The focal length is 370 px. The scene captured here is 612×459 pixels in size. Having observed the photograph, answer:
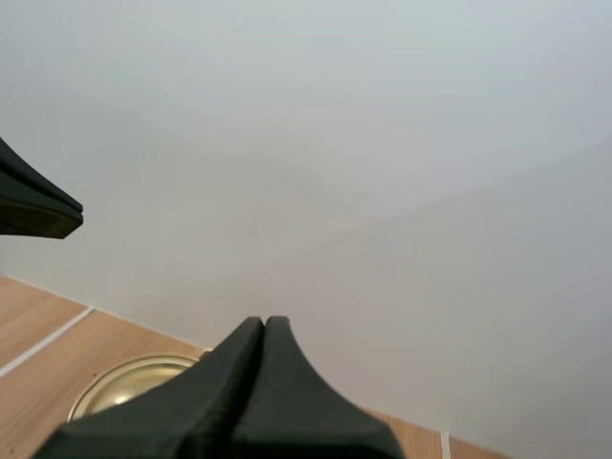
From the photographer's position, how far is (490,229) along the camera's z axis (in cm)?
42.7

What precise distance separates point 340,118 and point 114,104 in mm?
303

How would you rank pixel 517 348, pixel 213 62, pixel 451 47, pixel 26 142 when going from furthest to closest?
pixel 26 142, pixel 517 348, pixel 213 62, pixel 451 47

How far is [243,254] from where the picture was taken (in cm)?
52.4

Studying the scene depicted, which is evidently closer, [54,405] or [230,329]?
[54,405]

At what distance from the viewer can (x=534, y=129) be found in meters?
0.380

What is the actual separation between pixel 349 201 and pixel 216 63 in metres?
0.227

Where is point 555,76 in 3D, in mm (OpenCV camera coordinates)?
(242, -154, 360)

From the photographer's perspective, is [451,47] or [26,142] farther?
[26,142]

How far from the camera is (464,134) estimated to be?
398 millimetres

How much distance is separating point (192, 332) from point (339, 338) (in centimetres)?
24.4

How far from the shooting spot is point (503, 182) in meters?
0.406

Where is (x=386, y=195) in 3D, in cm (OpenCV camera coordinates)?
(9.4, -4.5, 44.3)

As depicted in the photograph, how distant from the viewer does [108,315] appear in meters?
0.629

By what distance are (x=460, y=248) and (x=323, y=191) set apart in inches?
7.03

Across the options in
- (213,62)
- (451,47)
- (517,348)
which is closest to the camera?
(451,47)

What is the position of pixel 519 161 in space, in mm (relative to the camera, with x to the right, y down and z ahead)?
(227, -77, 394)

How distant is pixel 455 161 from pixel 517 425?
38.7 cm

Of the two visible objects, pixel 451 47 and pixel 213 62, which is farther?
pixel 213 62

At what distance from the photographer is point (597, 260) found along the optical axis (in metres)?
0.411

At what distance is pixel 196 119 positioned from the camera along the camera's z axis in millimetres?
465

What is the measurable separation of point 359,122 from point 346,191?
0.082m

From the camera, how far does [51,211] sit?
20.0cm
